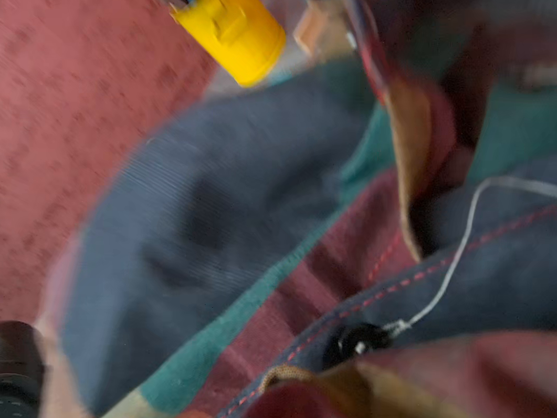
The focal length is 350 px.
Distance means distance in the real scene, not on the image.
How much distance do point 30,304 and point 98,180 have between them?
24.3 cm

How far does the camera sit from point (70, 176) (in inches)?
23.09

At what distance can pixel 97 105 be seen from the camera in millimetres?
573

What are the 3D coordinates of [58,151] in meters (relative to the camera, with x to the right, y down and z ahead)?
(-0.353, -0.085, 0.563)

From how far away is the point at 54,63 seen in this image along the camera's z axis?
523mm

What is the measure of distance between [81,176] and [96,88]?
13.9cm

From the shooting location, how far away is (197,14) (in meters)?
0.41

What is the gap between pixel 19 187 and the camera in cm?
55.0

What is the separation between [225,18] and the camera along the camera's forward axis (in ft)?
1.36

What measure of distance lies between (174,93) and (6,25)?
244mm

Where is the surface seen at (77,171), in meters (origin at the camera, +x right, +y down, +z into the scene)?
(-0.337, -0.057, 0.589)

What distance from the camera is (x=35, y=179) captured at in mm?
558

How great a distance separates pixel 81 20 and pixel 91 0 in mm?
31

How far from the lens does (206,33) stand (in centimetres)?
42.8

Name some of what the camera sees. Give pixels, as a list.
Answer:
- loose white thread (468,225)
- black button (357,342)

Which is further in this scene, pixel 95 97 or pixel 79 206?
pixel 79 206
